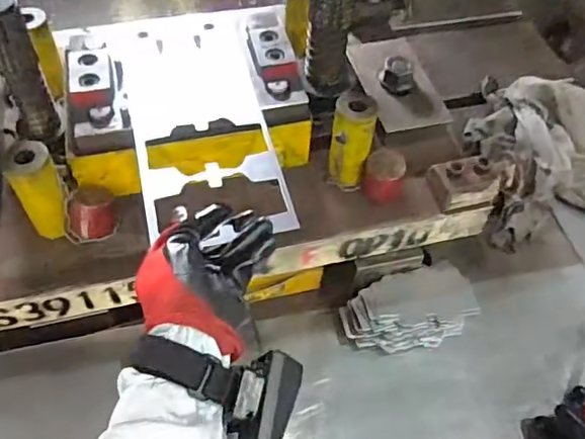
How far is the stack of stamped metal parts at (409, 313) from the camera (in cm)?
63.8
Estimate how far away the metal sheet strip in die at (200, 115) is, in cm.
55.6
